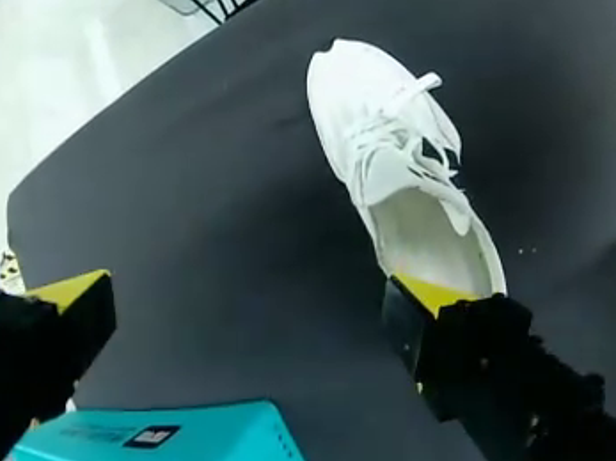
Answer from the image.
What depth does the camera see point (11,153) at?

roughly 153.9 centimetres

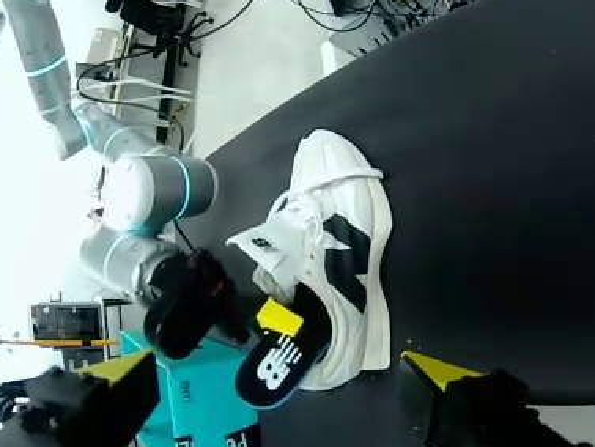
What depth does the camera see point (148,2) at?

roughly 264.3 centimetres

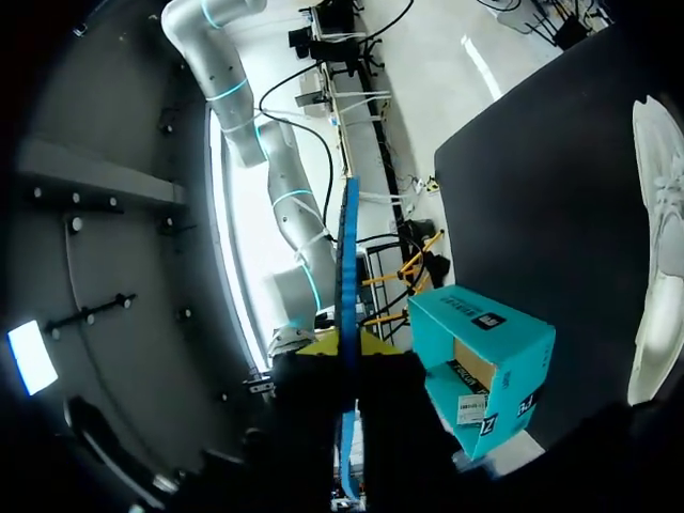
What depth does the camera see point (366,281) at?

roughly 244.9 centimetres

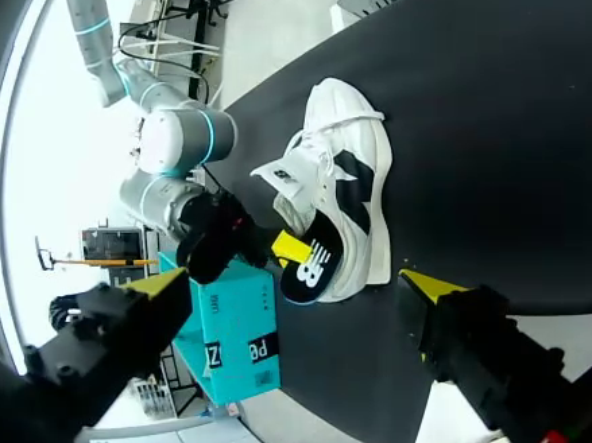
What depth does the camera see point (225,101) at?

roughly 251.7 centimetres

